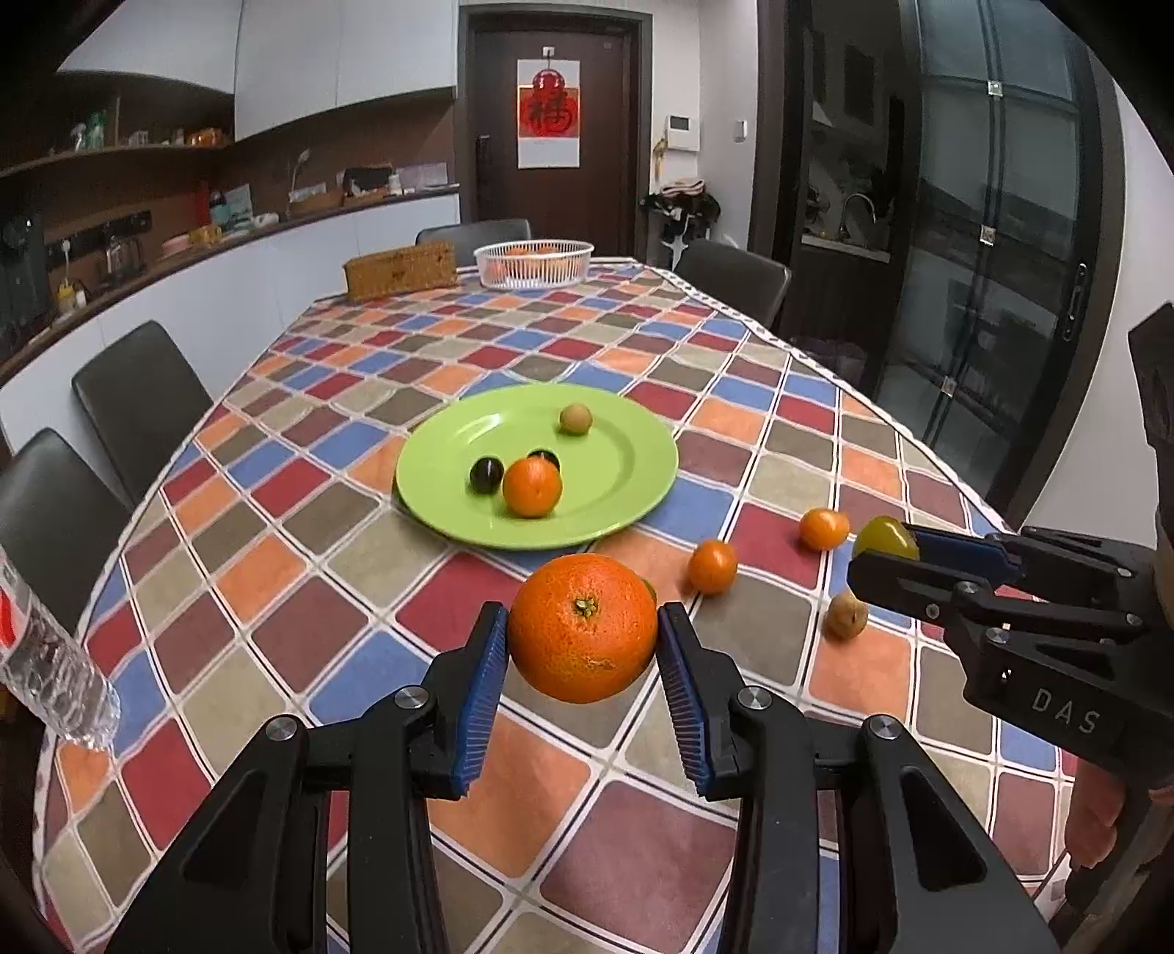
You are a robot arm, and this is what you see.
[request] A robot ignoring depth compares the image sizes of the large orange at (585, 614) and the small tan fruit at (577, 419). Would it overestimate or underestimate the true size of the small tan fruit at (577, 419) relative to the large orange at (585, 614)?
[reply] Underestimate
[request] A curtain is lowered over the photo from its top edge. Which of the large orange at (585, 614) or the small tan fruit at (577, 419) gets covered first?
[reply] The small tan fruit
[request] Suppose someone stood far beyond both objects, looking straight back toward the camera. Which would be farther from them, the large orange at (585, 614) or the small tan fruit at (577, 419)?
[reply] The large orange
